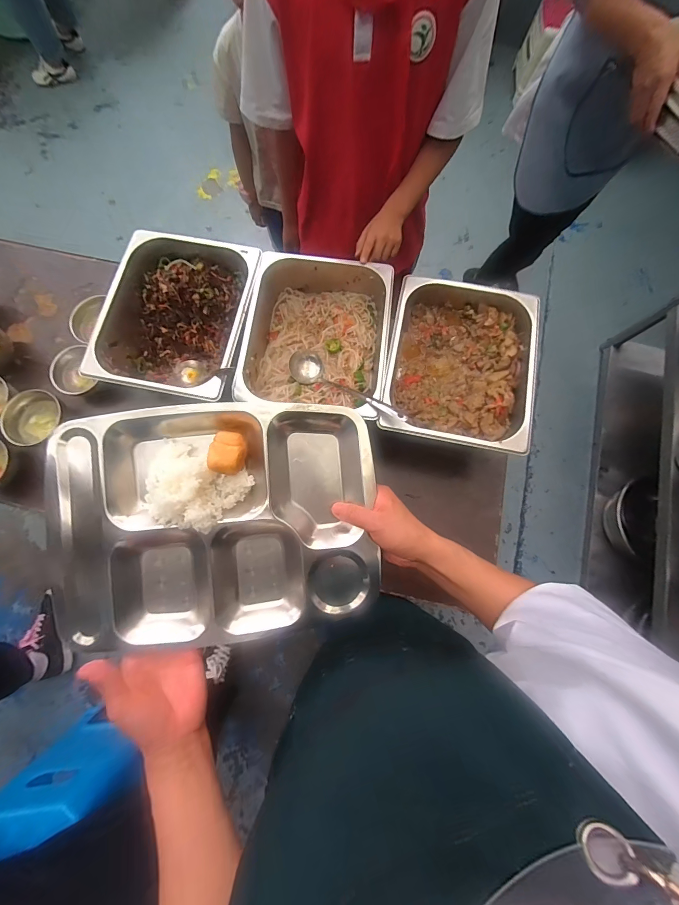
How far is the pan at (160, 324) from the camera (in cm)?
71.0
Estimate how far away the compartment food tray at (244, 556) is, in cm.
38.9
